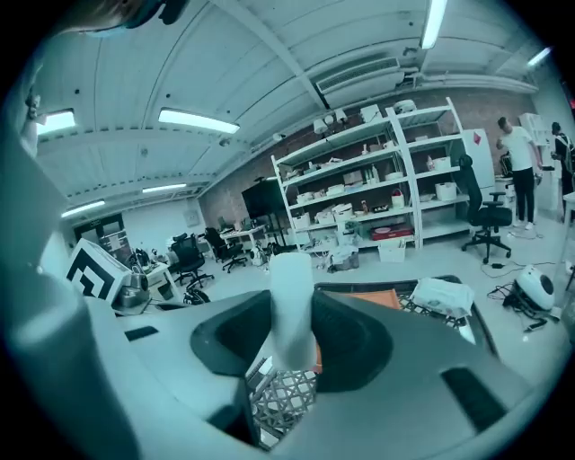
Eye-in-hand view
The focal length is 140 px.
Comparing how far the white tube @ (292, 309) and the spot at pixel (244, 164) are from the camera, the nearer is the white tube @ (292, 309).
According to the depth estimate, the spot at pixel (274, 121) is 2.5 meters from the camera.
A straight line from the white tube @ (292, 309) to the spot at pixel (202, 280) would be 3.6 meters long.
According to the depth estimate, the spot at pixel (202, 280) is 2.7 meters from the camera.
